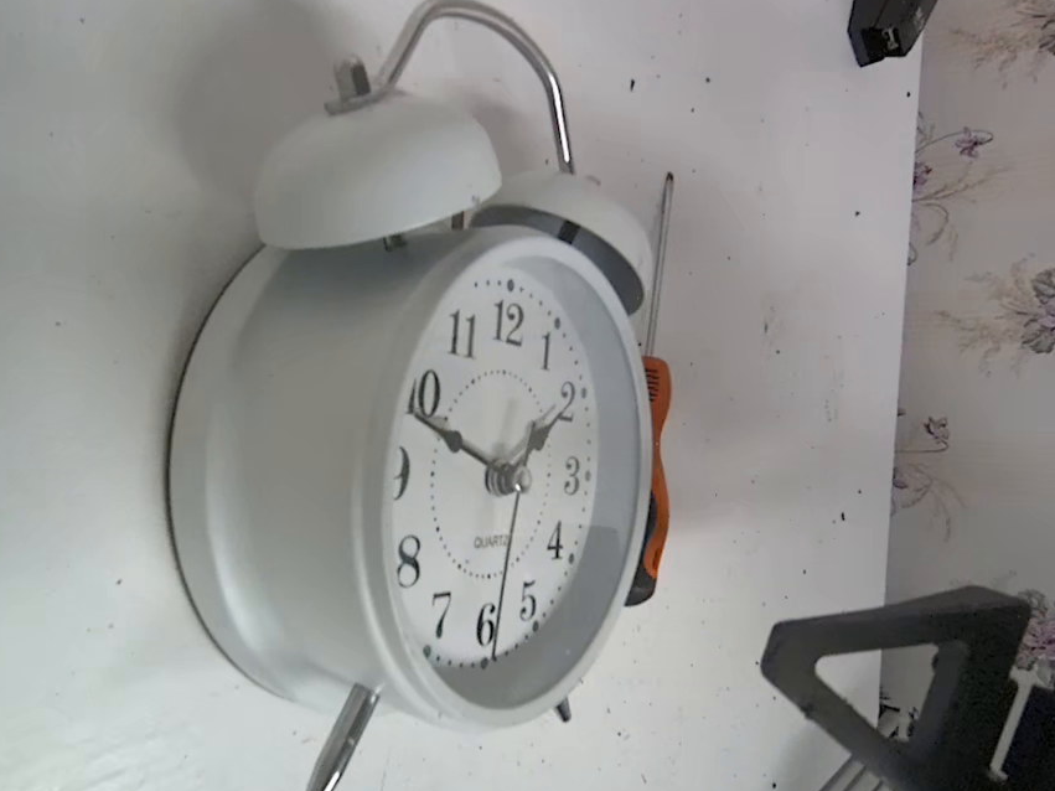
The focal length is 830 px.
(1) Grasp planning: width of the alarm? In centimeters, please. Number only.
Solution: 12.1
